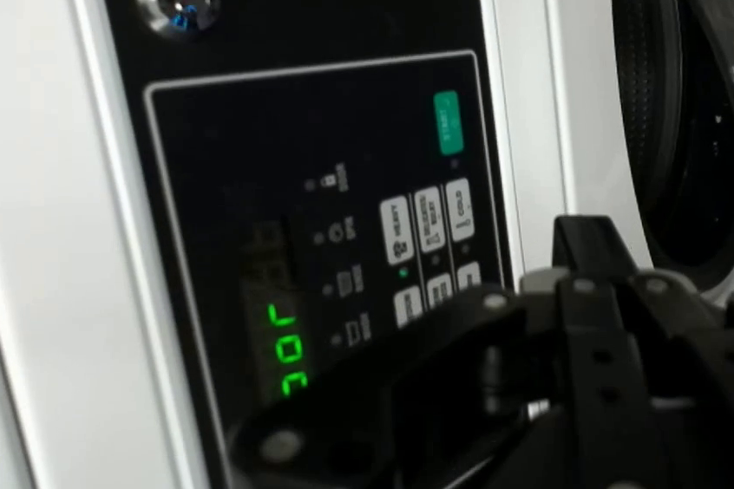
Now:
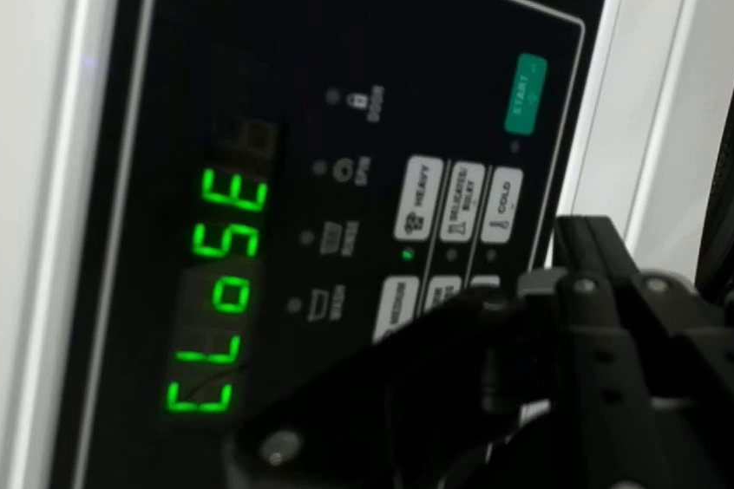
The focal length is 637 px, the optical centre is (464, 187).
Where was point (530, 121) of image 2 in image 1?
[459, 140]
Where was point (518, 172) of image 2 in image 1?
[463, 180]
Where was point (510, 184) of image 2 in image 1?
[460, 191]
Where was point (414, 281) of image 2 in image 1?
[415, 289]
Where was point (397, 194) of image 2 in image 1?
[381, 233]
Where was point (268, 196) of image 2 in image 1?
[290, 272]
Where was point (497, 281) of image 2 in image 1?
[477, 267]
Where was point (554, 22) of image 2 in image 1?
[450, 60]
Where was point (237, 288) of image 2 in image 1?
[291, 343]
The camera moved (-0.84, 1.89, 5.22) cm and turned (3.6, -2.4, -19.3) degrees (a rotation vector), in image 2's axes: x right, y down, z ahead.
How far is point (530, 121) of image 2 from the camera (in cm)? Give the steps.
In image 1: (459, 140)
Lens distortion: small
Corrected for the turn = (459, 140) rotated by (-3.6, 2.4, 19.3) degrees = (494, 185)
Disparity in y = 185 - 121 = 64 px
Pixels from centre = 185 - 187 = -2 px
Depth = (focal length × move down - pixels from centre × move ahead) / disparity = (637 × 1.89 - (-2) × 5.22) / 64 = (1203.93 - (-10.44)) / 64 = 1214.37 / 64 = 19.0 cm
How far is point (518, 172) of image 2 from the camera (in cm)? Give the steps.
In image 1: (463, 180)
Lens distortion: small
Corrected for the turn = (463, 180) rotated by (-3.6, 2.4, 19.3) degrees = (485, 224)
Disparity in y = 224 - 172 = 52 px
Pixels from centre = 224 - 187 = 37 px
Depth = (focal length × move down - pixels from centre × move ahead) / disparity = (637 × 1.89 - 37 × 5.22) / 52 = (1203.93 - 193.14) / 52 = 1010.79 / 52 = 19.4 cm
